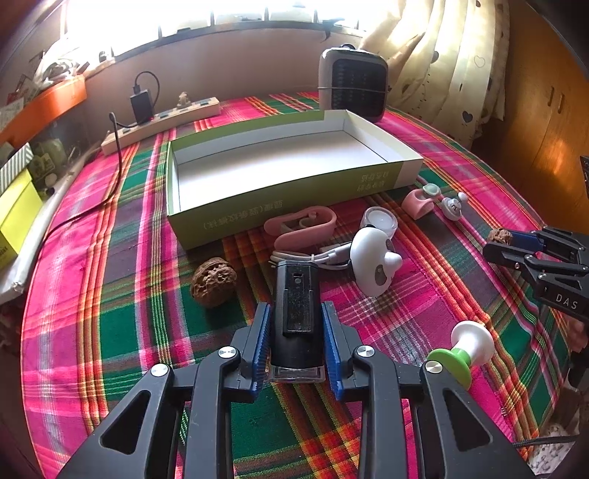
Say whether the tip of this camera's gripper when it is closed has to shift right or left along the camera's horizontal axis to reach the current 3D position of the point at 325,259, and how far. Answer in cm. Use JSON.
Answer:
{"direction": "right", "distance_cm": 2.0}

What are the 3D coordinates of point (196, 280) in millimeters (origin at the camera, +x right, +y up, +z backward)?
(-55, -17, -120)

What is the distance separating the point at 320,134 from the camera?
0.932 feet

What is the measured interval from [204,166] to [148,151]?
150mm

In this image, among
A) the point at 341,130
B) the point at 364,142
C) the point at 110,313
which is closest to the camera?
the point at 110,313

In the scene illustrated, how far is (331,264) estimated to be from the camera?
147mm

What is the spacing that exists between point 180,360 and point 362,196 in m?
0.20

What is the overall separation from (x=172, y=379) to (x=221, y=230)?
114 mm

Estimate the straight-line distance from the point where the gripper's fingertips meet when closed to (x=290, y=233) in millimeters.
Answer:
50

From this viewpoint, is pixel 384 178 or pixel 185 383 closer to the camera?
pixel 185 383

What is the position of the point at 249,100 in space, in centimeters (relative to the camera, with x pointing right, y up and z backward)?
(-10.6, 35.0, -43.9)

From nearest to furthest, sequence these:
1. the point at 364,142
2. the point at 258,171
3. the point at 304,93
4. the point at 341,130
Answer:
the point at 258,171 < the point at 364,142 < the point at 341,130 < the point at 304,93

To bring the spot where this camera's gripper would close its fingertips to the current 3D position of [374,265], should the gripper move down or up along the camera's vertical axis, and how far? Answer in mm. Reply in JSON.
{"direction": "up", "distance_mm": 26}

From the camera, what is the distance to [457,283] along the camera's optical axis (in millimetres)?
144

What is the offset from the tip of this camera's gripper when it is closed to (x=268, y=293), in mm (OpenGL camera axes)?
(-16, 8, -9)

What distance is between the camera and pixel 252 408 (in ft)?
0.32

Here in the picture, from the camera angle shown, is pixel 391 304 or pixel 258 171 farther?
pixel 258 171

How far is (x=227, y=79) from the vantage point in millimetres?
450

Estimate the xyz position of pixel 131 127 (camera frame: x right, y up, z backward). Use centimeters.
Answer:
(-32.3, 24.5, -31.5)

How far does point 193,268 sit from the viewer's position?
14.9cm

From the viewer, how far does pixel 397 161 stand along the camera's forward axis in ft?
0.60

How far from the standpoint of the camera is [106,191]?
0.21m

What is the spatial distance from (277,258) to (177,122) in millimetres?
377

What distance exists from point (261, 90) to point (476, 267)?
0.62m

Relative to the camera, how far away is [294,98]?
449 mm

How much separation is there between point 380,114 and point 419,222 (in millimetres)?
246

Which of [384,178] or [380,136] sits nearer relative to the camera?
[384,178]
